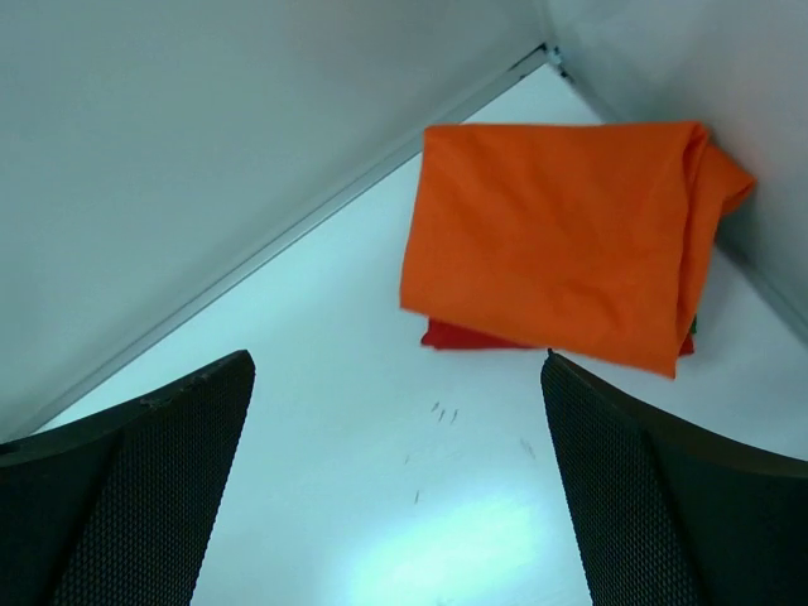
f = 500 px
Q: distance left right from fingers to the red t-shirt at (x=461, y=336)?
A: right by 1.9 in
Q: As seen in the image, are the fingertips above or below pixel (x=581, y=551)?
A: above
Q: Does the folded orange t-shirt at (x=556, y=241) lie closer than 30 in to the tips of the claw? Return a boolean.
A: true
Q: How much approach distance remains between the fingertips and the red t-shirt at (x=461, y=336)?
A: 7.8 in
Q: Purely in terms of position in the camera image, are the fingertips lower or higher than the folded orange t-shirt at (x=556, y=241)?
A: lower
